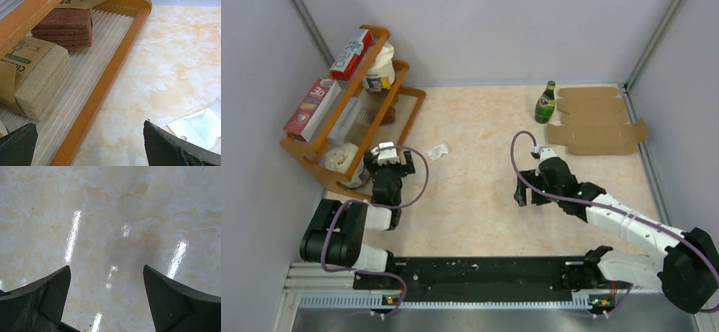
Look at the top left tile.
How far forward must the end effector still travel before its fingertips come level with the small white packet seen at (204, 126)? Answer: Roughly 5.0 cm ahead of the tips.
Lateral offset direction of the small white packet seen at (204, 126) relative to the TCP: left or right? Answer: Going by the photo, right.
